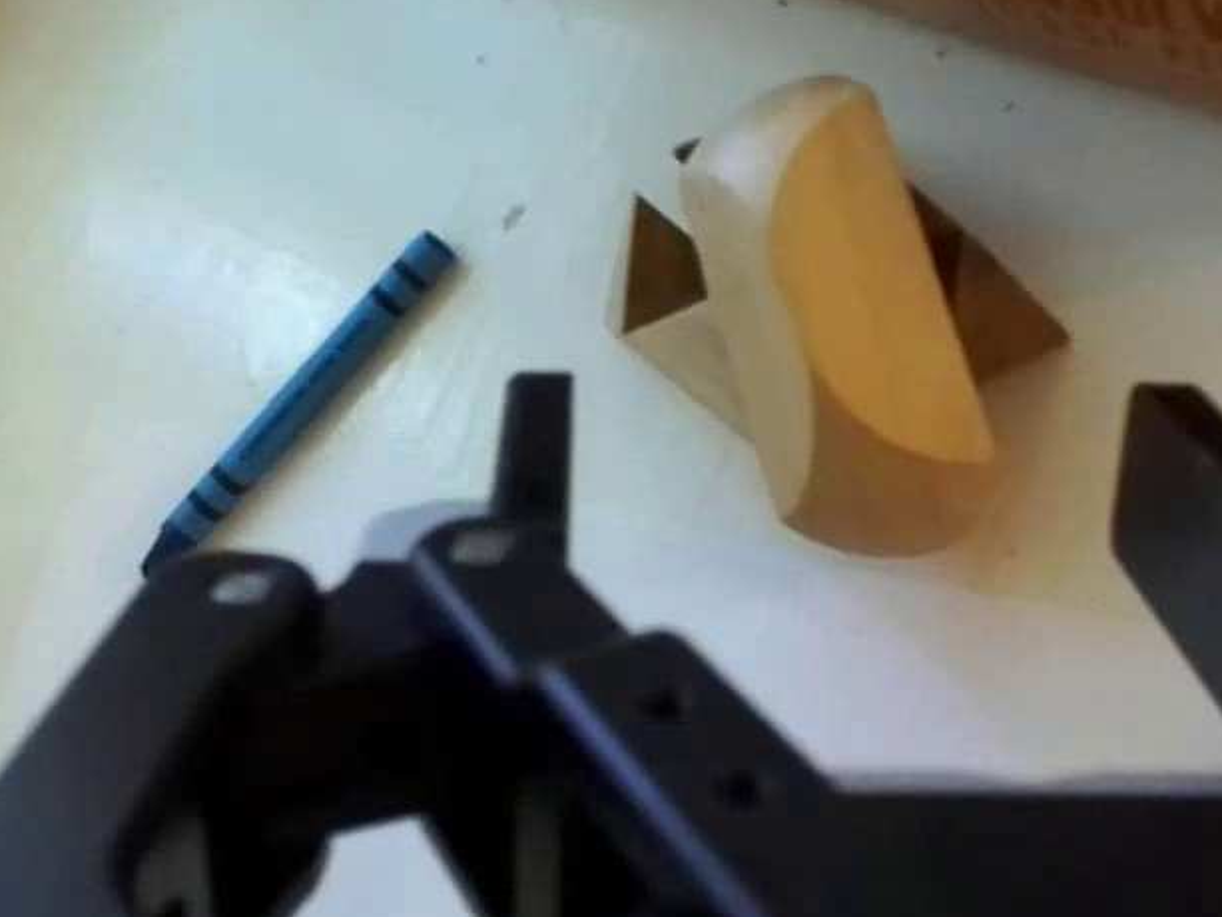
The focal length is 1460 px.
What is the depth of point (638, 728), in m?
0.091
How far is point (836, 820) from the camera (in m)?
0.083
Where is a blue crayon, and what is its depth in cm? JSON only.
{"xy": [427, 258], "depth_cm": 27.2}
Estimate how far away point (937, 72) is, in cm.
24.5
